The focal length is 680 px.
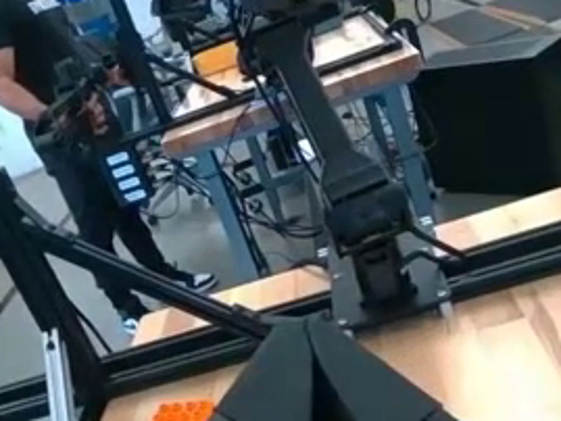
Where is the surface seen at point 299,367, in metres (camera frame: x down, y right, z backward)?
(0.020, 0.002, -0.084)

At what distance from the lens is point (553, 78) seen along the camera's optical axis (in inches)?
97.89

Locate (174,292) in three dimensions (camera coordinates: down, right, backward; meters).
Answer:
(0.090, -0.117, -0.730)

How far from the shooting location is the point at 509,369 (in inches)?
23.61

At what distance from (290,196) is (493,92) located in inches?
36.59

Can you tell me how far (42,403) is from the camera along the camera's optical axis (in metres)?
0.790

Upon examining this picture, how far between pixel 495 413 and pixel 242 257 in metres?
1.596

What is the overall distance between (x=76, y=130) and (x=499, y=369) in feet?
5.535

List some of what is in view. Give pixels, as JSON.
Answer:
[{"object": "orange-red block", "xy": [184, 419]}]

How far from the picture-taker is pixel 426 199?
7.055ft

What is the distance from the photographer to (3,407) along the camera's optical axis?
2.669 ft

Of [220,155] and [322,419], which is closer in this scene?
[322,419]

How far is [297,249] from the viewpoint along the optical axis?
2518mm

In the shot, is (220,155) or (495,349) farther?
(220,155)

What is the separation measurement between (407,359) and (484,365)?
0.254 feet

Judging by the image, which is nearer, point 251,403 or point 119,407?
point 251,403

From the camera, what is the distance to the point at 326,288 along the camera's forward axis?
807mm

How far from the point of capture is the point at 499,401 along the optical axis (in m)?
0.569
